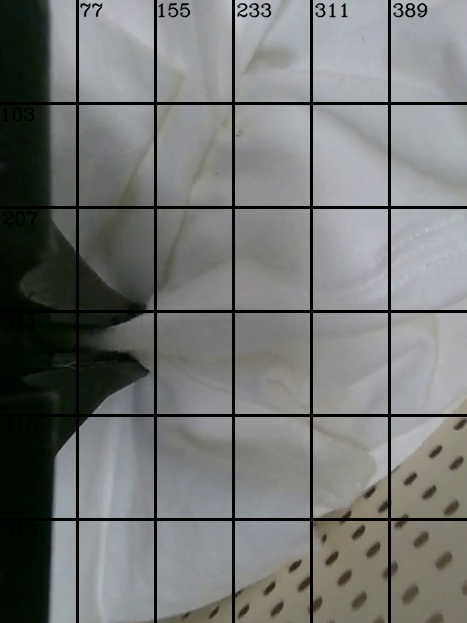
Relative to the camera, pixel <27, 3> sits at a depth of 34mm.
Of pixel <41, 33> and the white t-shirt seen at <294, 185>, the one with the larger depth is the white t-shirt seen at <294, 185>.
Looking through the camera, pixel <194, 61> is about 145mm away.
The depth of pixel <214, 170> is 146mm.
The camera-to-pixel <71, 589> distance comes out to 143mm.
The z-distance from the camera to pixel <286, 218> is 142mm.
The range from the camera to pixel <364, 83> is 150mm.
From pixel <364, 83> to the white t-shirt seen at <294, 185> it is 38mm.
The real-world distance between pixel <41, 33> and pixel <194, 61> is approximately 122mm.
